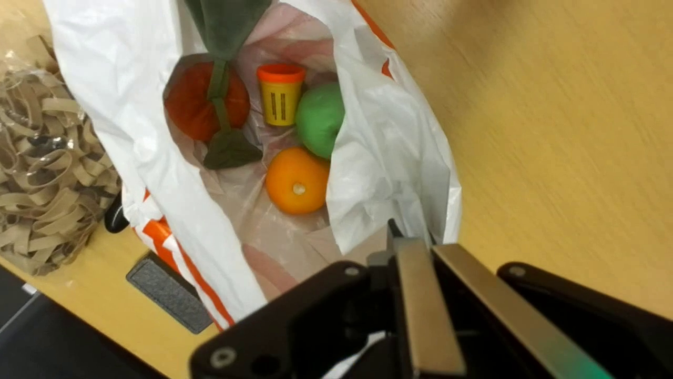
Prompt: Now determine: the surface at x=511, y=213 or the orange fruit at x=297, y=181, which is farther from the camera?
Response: surface at x=511, y=213

